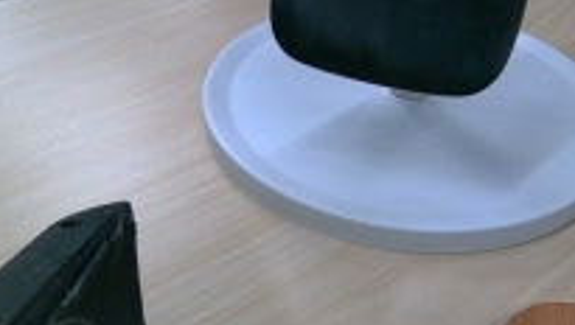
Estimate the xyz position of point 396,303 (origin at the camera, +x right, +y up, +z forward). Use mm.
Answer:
(40, -52, 220)

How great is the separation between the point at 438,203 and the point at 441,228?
0.015 meters

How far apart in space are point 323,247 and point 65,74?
188 mm

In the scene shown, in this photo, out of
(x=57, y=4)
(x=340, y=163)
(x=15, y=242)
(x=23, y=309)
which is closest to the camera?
(x=23, y=309)

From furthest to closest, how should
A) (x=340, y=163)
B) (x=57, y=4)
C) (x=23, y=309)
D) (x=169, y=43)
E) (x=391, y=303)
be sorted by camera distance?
(x=57, y=4)
(x=169, y=43)
(x=340, y=163)
(x=391, y=303)
(x=23, y=309)

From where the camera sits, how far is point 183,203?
0.262 m

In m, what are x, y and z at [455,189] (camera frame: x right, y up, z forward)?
(0.072, -0.011, 0.255)

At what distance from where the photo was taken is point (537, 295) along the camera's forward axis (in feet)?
0.732

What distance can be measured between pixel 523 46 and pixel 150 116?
21.5 cm

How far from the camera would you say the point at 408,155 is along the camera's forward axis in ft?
0.898

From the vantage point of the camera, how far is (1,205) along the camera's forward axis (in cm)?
26.0

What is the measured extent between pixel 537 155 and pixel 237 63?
16.1 cm

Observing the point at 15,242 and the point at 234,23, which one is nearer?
the point at 15,242

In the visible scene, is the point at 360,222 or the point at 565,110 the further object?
the point at 565,110

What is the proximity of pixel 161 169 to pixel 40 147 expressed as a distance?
0.061 m

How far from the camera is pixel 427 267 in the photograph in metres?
0.234

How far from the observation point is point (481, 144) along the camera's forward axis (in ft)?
0.920

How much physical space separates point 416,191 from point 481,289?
0.163ft

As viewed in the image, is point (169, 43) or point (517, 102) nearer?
point (517, 102)

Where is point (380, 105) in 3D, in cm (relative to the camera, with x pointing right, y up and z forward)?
(4.6, 2.8, 30.4)

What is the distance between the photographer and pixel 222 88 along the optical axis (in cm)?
31.3

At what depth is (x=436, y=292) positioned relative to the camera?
0.735 feet

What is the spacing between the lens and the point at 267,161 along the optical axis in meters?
0.269
